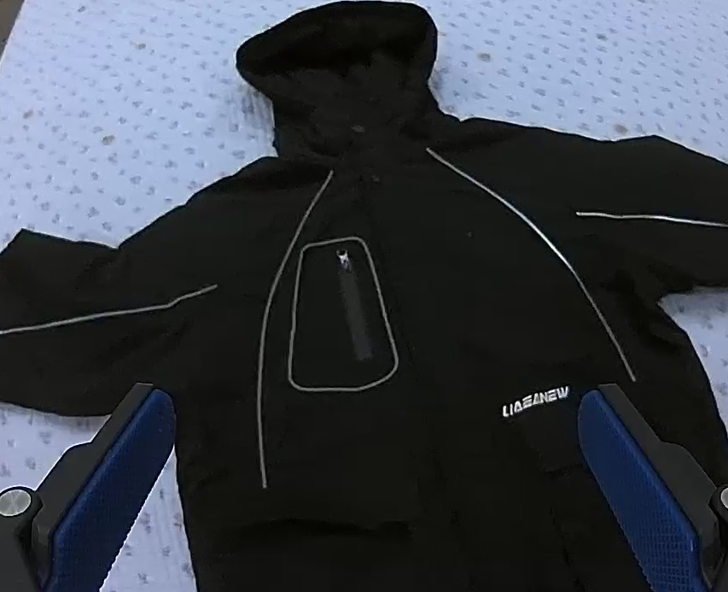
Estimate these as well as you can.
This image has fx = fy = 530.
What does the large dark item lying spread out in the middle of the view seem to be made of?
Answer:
It seems to be made of fabric.
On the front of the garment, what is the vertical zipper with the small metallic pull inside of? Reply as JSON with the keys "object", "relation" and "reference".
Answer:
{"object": "zipper", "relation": "inside", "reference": "rounded grey outline"}
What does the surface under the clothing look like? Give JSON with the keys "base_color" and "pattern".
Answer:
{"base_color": "pale bluish white", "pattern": "small scattered print"}
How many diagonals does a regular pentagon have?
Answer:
A regular pentagon has five diagonals.
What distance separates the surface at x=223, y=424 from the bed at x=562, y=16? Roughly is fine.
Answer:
approx. 803 millimetres
